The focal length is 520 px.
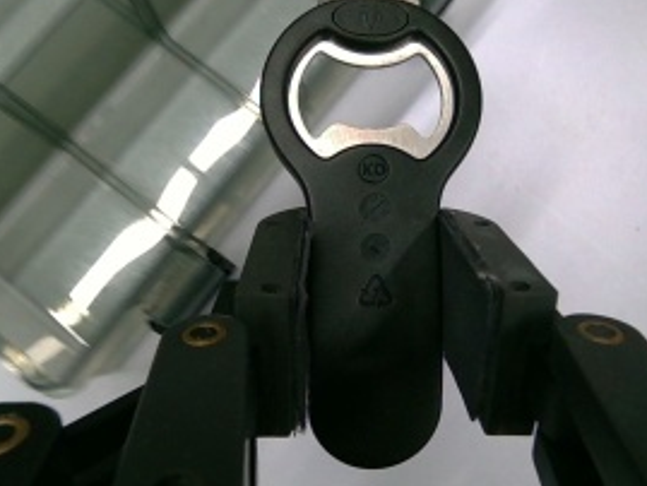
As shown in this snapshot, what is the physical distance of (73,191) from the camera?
0.173 meters

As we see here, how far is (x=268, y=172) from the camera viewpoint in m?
0.174

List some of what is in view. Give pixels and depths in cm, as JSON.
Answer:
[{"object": "black bottle opener", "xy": [371, 265], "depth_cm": 9.1}]

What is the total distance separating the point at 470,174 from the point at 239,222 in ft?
0.256

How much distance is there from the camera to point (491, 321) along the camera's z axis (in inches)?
2.93

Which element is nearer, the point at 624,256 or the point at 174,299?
the point at 174,299

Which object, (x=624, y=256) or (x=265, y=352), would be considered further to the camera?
(x=624, y=256)

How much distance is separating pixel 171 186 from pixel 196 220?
1.4 centimetres

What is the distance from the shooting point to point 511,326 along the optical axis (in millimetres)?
74

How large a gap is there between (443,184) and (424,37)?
29mm

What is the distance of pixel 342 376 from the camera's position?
9.1cm

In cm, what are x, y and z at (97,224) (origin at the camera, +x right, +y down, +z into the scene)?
(-7.3, -0.6, 17.1)

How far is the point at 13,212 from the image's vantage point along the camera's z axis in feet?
0.564

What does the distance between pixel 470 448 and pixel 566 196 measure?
3.47 inches

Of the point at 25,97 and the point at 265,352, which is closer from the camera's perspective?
the point at 265,352

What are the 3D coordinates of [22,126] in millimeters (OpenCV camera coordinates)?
(-101, -39, 177)

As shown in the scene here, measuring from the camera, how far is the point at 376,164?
9.2 centimetres

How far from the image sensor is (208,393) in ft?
0.200
